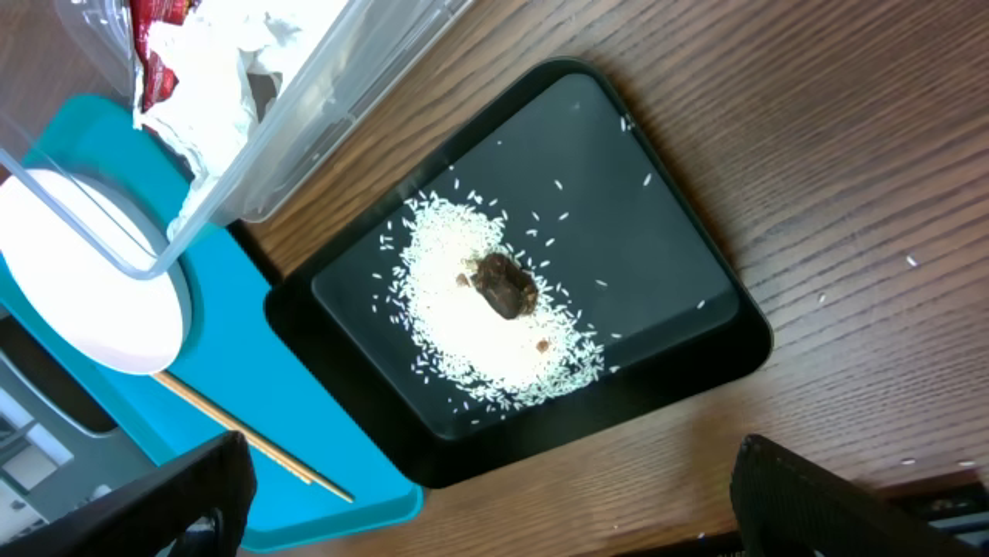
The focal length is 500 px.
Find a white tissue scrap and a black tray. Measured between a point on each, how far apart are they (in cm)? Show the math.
White tissue scrap: pixel (241, 37), depth: about 25.8 cm
Black tray: pixel (553, 132), depth: about 26.9 cm
Offset across the image: about 17.0 cm
Depth offset = 26.9 - 25.8 = 1.1 cm
Straight-line distance = sqrt(offset across the image^2 + depth offset^2) = sqrt(17.0^2 + 1.1^2) = 17.0 cm
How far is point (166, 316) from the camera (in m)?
0.424
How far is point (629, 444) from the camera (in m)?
0.349
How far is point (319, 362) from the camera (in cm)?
35.9
